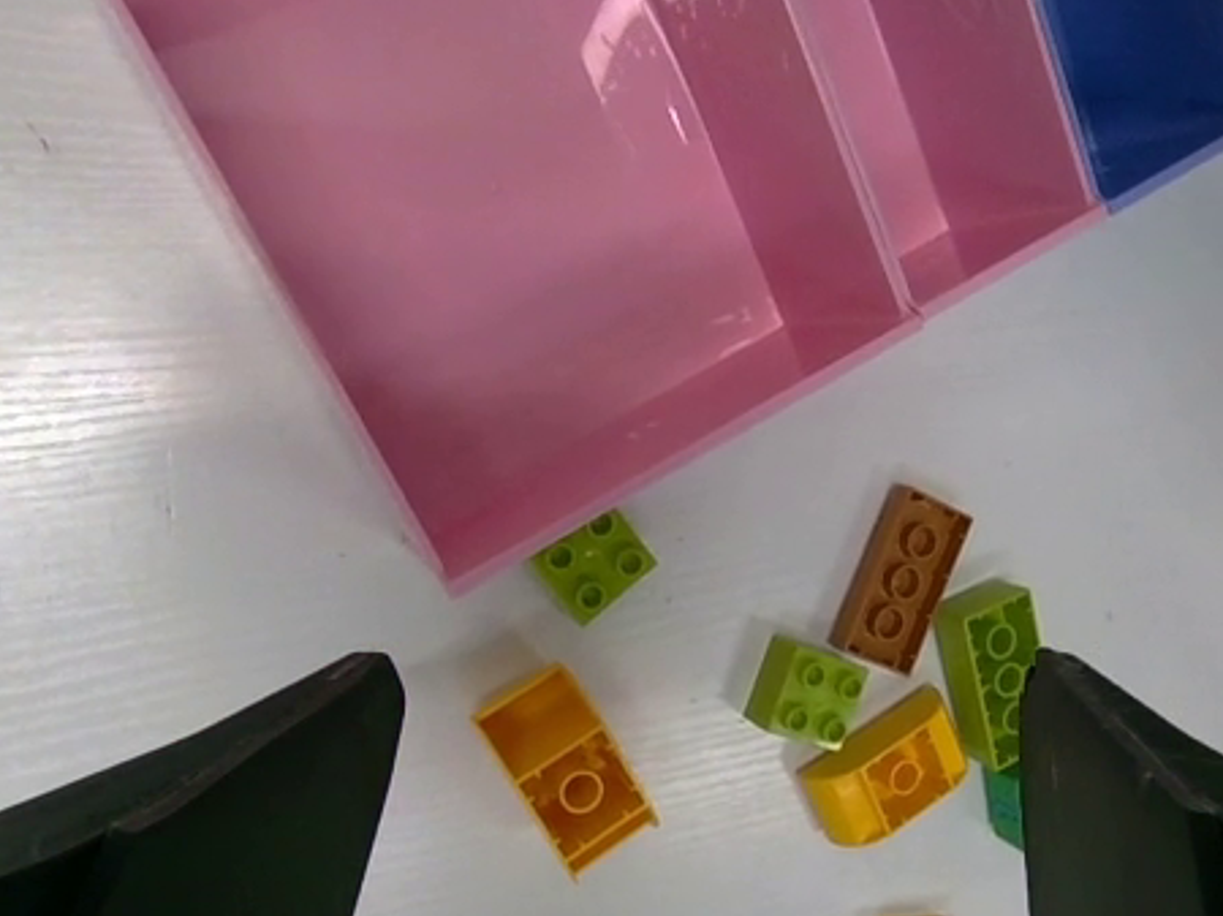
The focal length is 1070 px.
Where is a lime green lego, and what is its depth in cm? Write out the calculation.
Position in the image: (604, 555)
Endpoints: (556, 594), (634, 535)
Size in the image = √((634 − 556)² + (594 − 535)²) = 98 px
True size ≈ 3.0 cm
Depth = focal length × true size ÷ size in the image = 1070 × 3.0 ÷ 98 = 32.8 cm
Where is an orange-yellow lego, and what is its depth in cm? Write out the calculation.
Position in the image: (542, 729)
Endpoints: (522, 796), (611, 739)
Size in the image = √((611 − 522)² + (796 − 739)²) = 106 px
True size ≈ 3.1 cm
Depth = focal length × true size ÷ size in the image = 1070 × 3.1 ÷ 106 = 31.3 cm
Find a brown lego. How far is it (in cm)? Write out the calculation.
Position in the image: (911, 553)
Endpoints: (868, 658), (935, 501)
Size in the image = √((935 − 868)² + (658 − 501)²) = 171 px
True size ≈ 6.3 cm
Depth = focal length × true size ÷ size in the image = 1070 × 6.3 ÷ 171 = 39.4 cm
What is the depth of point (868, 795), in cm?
38.0
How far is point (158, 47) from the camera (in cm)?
27.4
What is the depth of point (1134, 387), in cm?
42.9
